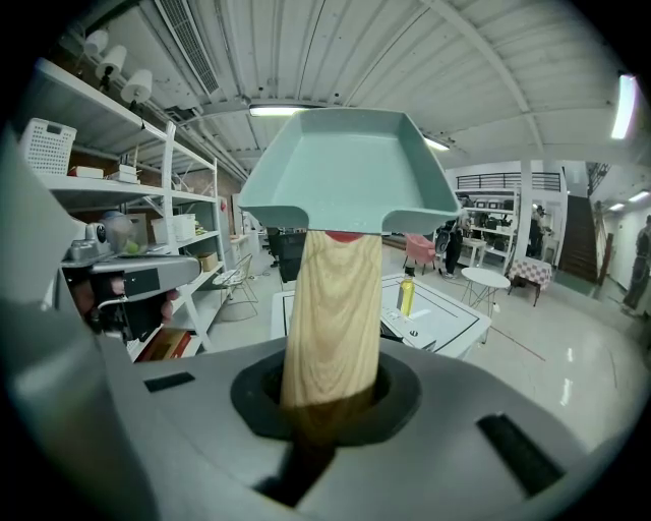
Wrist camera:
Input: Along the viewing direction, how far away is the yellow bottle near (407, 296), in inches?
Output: Somewhere near 19.7 in.
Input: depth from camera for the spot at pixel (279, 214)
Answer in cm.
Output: That's 11.9 cm.
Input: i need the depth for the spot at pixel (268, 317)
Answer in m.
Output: Maybe 1.757 m.
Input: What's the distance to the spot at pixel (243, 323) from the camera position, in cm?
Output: That's 162.6 cm.
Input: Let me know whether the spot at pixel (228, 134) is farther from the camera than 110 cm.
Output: Yes.
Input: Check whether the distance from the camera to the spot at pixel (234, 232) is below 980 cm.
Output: Yes.
